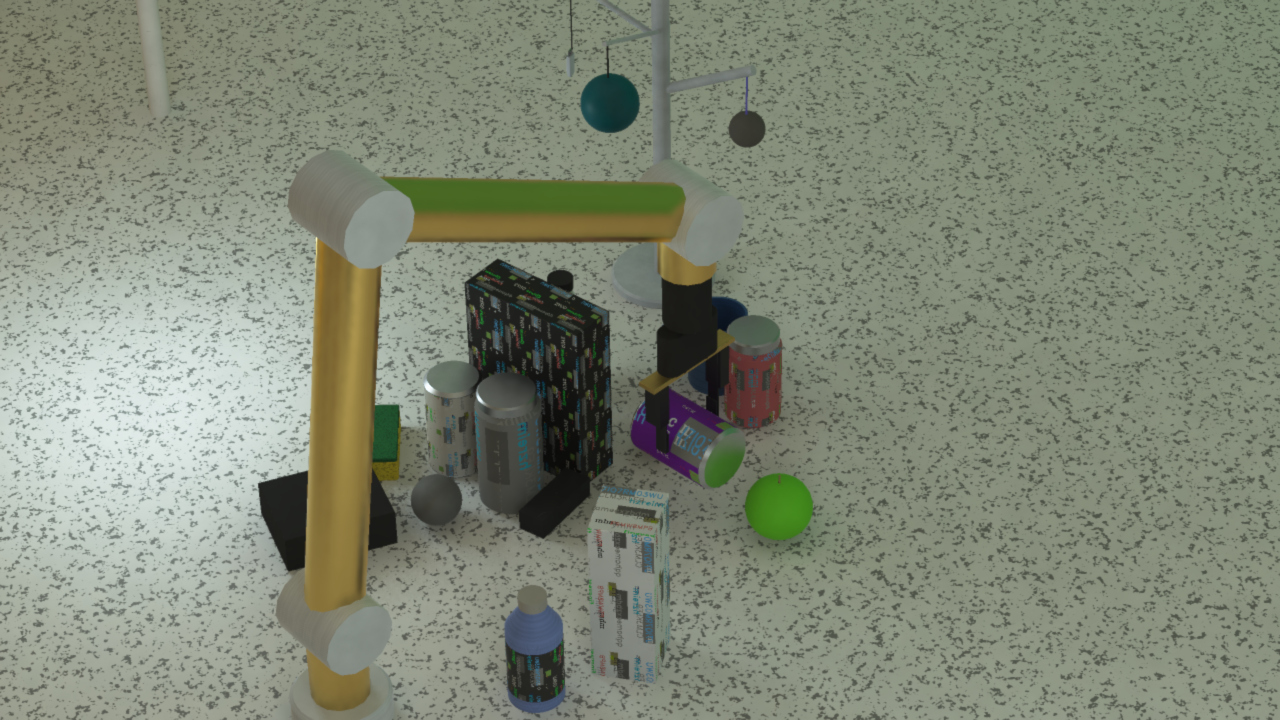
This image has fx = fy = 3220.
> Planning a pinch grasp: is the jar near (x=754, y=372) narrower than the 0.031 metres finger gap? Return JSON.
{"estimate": false}
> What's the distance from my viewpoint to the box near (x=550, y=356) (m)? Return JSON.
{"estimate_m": 3.51}
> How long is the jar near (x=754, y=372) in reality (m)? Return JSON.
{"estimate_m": 0.13}
